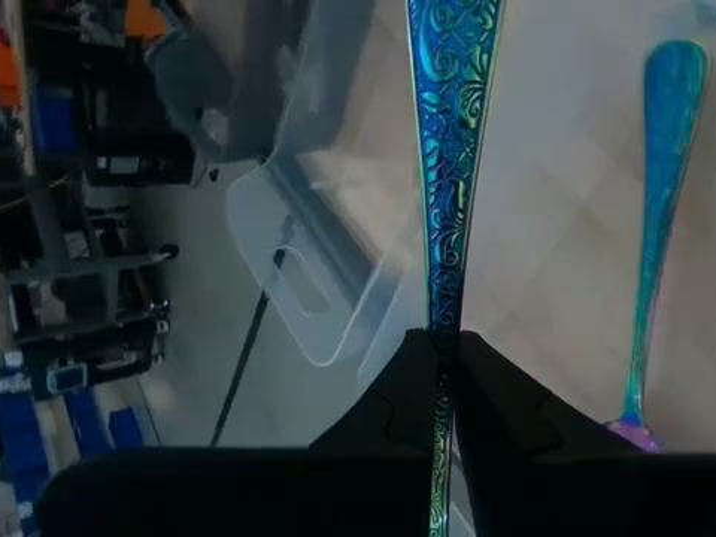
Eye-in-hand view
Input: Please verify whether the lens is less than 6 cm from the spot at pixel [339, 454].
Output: Yes
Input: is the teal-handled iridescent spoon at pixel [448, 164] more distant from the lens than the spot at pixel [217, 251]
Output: No
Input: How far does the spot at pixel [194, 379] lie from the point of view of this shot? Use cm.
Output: It's roughly 361.0 cm from the lens.
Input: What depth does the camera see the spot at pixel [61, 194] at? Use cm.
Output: 348.9 cm from the camera.
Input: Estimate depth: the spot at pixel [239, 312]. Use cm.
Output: Approximately 277.8 cm.
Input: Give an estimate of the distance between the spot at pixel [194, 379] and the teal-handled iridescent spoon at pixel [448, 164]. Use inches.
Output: Somewhere around 149.8 in.
